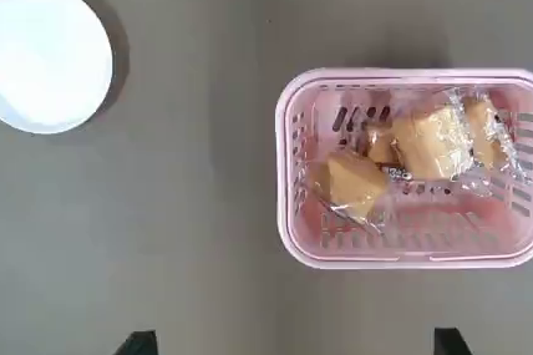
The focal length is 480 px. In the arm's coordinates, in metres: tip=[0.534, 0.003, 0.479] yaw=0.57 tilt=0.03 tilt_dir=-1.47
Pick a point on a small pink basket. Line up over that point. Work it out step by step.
Small pink basket: pixel (416, 170)
Where the gripper would land: (324, 164)
Error right in the picture ≈ 0.103 m
Error up in the picture ≈ -0.010 m
Picture right, in the arm's axes = (cos(yaw), sin(yaw)) = (cos(0.57), sin(0.57)) = (0.842, 0.540)
Picture up, in the arm's axes = (-sin(yaw), cos(yaw)) = (-0.540, 0.842)
Move = error right × picture right + error up × picture up = 0.103 × (0.842, 0.540) + (-0.010) × (-0.540, 0.842) = (0.092, 0.047) m
Target = tip + move = (0.534, 0.003) + (0.092, 0.047) = (0.626, 0.050) m
Length of the move = √(0.092² + 0.047²) = 0.103 m
Lined up before moving (within 0.02 m)? 0.103 ≥ 0.02, so no
